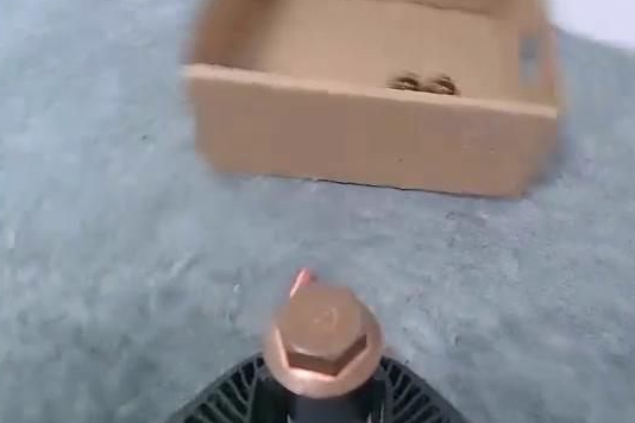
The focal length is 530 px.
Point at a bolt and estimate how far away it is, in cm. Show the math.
Position in the image: (321, 321)
Edges: (277, 318), (367, 338)
Size in pixels = √((367 - 277)² + (338 - 318)²) = 92 px
Physical size ≈ 1.8 cm
Depth = focal length · physical size / size in pixels = 530 · 1.8 / 92 = 10.4 cm
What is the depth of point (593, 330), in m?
0.28
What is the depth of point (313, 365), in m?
0.10
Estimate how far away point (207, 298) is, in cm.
27.2
